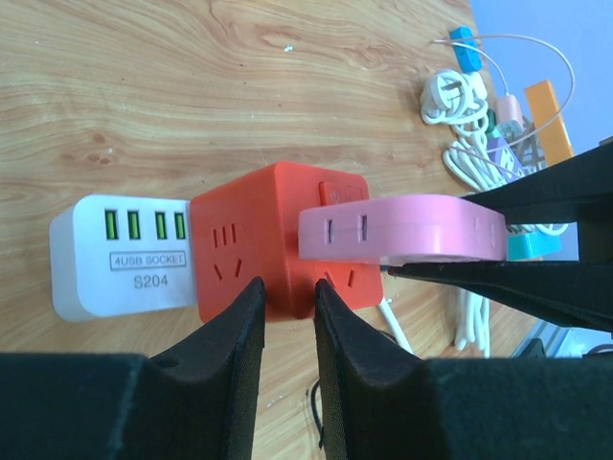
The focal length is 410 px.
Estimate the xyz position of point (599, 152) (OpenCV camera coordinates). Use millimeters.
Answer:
(85, -22, 122)

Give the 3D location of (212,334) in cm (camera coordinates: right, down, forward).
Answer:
(-2.1, 2.4, 9.2)

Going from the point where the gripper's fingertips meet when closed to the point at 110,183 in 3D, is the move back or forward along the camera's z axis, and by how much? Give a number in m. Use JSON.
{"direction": "forward", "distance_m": 0.050}

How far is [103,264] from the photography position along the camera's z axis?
0.157m

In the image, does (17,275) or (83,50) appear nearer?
(17,275)

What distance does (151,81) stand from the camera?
0.227m

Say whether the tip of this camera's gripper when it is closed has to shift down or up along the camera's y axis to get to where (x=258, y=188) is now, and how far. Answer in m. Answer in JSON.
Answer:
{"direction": "up", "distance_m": 0.036}

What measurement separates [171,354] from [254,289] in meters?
0.050

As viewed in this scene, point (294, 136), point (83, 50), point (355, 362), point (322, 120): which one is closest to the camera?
point (355, 362)

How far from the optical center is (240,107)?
0.272 m

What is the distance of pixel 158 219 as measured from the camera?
177 mm

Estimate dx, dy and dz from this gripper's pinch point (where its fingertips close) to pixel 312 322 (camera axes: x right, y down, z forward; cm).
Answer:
(1.0, 4.2, 12.9)

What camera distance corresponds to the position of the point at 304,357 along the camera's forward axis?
0.875 feet

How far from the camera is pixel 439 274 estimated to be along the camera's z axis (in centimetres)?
15.1

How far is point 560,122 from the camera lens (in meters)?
0.559

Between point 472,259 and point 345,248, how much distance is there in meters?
0.039

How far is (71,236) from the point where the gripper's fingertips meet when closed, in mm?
85

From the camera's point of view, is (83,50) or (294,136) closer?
(83,50)

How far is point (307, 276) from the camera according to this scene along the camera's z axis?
150 millimetres

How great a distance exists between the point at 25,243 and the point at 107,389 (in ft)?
0.552

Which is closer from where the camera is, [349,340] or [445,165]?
[349,340]

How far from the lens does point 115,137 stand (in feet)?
0.673

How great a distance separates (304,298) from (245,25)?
22.7 centimetres

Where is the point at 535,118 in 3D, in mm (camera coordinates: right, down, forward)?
(314, -153, 575)

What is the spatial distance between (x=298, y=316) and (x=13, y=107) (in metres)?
0.152

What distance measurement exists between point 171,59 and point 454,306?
351 mm

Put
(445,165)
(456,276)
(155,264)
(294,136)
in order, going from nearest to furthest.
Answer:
(456,276) < (155,264) < (294,136) < (445,165)
